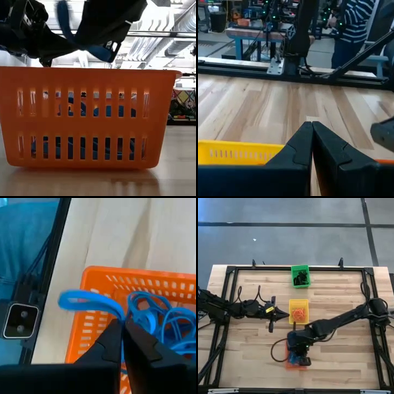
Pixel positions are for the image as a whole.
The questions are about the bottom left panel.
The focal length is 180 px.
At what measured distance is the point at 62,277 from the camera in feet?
0.81

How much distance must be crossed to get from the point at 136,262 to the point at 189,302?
0.07 meters

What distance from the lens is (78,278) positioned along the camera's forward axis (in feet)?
0.78

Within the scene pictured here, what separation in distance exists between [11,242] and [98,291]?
1.094ft

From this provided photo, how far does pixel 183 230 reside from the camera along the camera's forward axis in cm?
19.3

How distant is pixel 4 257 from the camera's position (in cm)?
42.4

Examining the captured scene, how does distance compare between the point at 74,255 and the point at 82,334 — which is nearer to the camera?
the point at 82,334

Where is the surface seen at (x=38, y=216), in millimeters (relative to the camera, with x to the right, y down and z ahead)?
(-135, -181, 407)

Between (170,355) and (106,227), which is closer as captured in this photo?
(170,355)

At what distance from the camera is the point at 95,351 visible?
6.4 cm

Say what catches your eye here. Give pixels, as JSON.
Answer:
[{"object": "blue rubber band", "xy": [88, 300]}]

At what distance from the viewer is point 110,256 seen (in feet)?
0.73

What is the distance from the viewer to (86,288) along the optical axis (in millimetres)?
171

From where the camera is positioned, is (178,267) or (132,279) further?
(178,267)

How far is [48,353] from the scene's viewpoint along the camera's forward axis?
23.9 centimetres

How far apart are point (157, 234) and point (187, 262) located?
0.05m

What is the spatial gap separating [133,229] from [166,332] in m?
0.13

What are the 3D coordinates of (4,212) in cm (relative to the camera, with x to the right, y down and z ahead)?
(-22.4, -20.1, 43.3)
